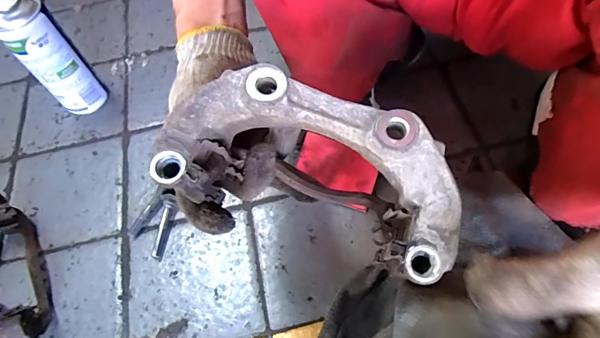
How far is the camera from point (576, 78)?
0.358 metres

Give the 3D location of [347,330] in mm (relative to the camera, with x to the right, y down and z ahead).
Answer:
(48, 162, 411)

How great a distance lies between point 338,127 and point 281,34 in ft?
0.489

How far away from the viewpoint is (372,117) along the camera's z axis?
244 millimetres

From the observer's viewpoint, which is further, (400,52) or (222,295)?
(400,52)

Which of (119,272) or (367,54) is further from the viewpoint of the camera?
(119,272)

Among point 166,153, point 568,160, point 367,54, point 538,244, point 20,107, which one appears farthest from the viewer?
point 20,107

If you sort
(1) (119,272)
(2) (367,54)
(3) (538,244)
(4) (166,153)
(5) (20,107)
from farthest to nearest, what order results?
(5) (20,107) → (1) (119,272) → (2) (367,54) → (3) (538,244) → (4) (166,153)

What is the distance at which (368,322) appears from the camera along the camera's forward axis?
1.365 feet

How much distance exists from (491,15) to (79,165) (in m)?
0.541

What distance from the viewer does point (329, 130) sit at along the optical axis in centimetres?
24.1

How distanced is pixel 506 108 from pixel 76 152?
0.600m

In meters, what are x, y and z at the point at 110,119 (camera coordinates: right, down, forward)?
(-0.277, -0.073, 0.608)

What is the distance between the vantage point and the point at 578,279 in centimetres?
19.5

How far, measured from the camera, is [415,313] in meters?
0.319

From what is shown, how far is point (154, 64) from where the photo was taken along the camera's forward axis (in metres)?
0.654

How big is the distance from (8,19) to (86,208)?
0.238 metres

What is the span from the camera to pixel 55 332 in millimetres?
464

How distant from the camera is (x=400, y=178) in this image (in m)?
0.232

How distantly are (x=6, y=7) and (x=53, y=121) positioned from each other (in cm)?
17.9

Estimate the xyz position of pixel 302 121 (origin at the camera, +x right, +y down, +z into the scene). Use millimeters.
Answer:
(2, -29, 243)

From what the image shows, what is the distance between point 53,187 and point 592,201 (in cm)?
60.4

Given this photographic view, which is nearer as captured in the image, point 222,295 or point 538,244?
point 538,244
